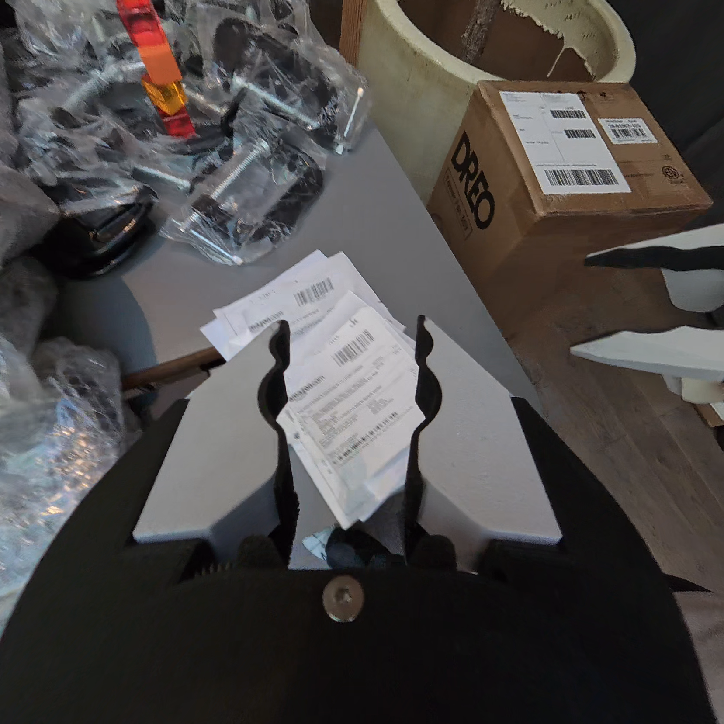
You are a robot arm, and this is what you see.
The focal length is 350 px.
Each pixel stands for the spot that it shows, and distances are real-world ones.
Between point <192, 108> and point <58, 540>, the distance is 45 cm.
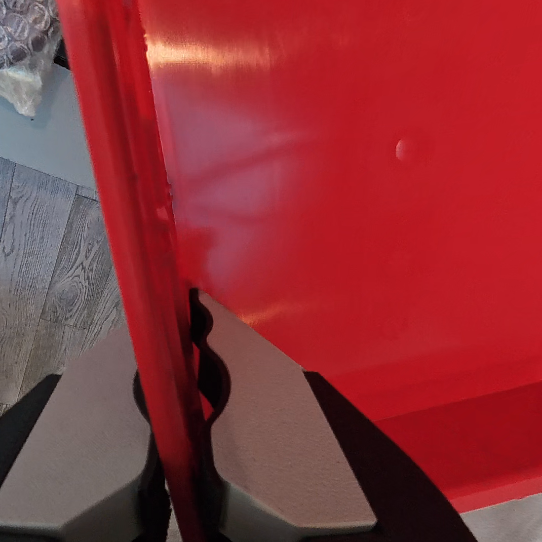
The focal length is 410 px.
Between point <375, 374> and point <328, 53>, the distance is 13 cm.
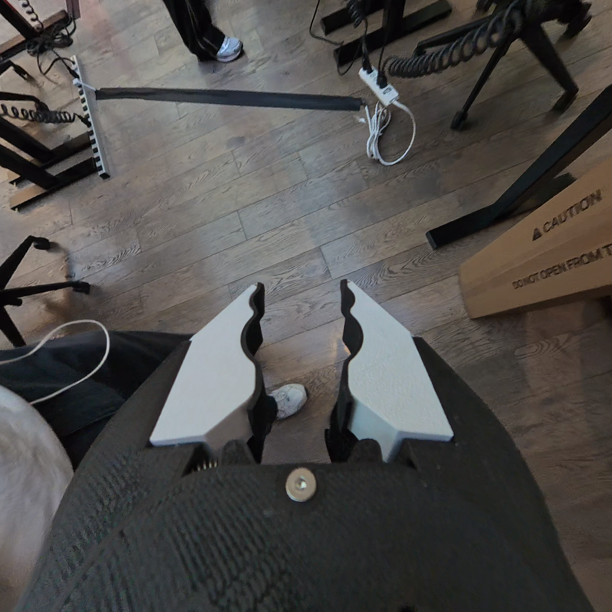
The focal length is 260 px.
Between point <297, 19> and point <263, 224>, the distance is 117 cm.
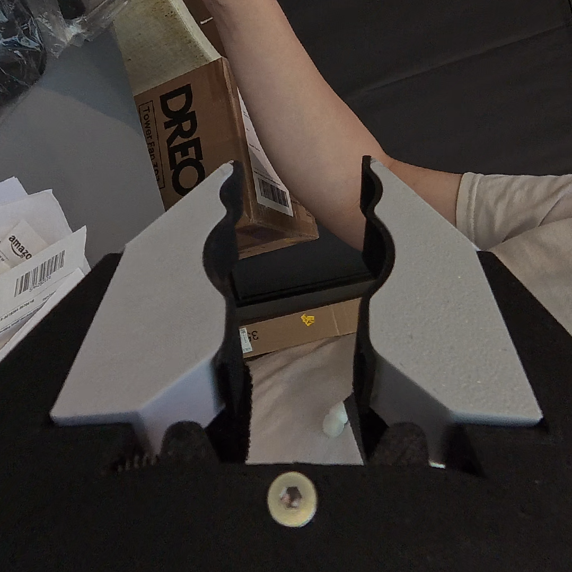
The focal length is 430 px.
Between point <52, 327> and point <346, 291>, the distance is 185 cm.
